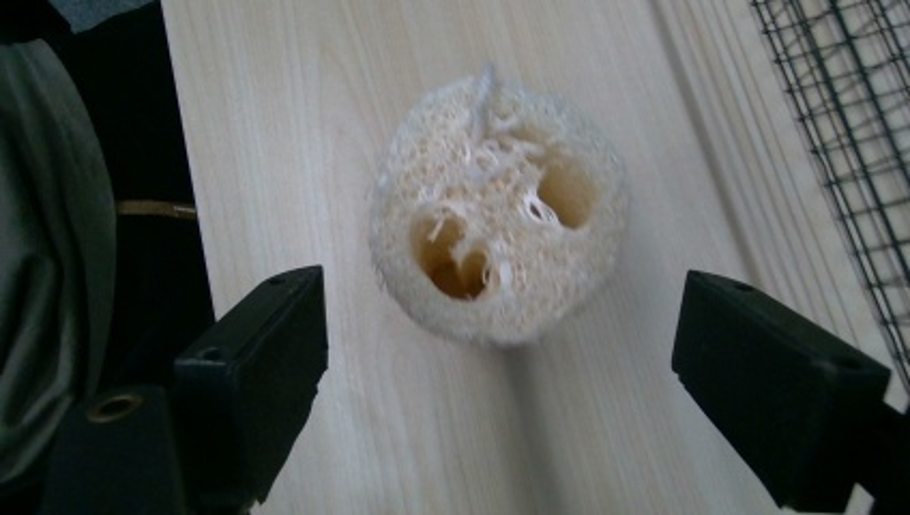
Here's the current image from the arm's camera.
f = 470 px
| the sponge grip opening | 5.8 centimetres |
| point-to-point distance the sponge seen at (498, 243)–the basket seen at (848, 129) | 16.6 centimetres |
